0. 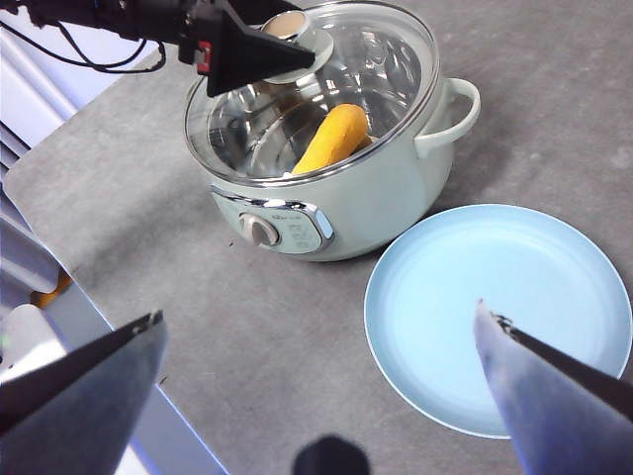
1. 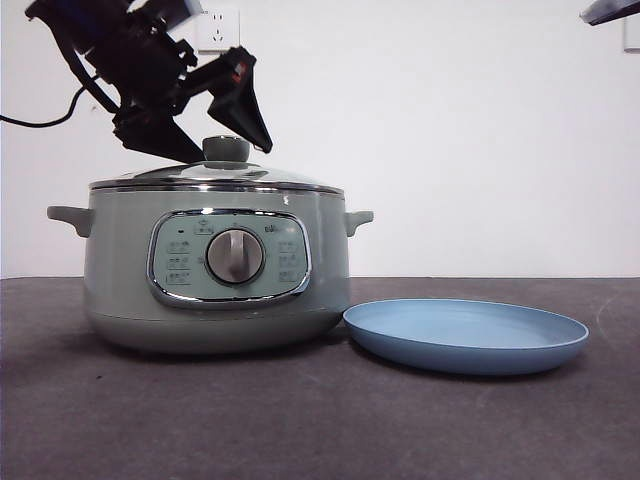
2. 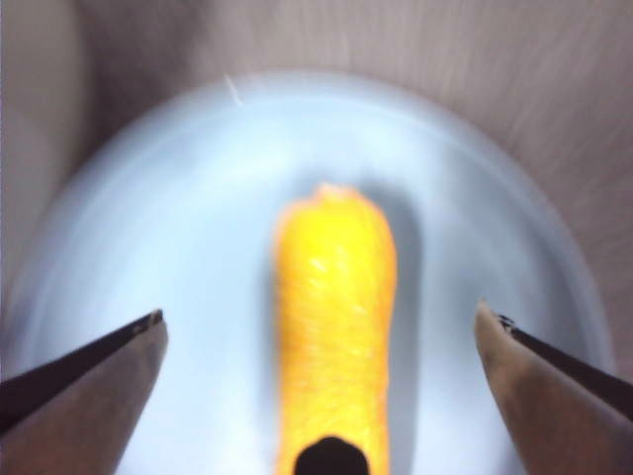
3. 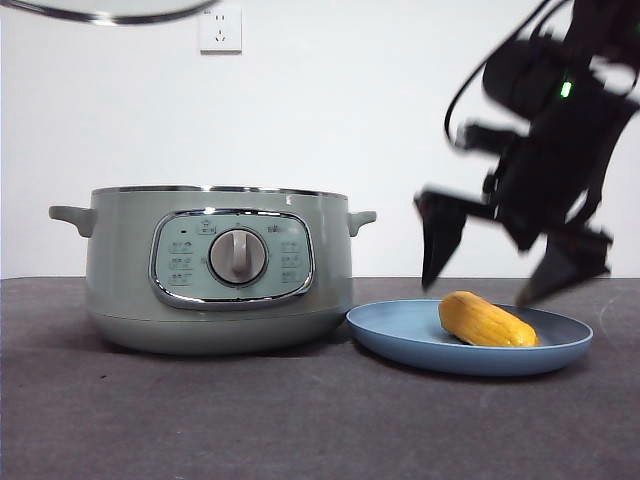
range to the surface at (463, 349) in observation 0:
364 mm.
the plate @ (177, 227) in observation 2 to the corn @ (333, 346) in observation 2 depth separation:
51 mm.
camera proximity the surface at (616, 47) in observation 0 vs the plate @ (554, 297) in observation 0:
The plate @ (554, 297) in observation 0.
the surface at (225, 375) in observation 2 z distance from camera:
169 mm.
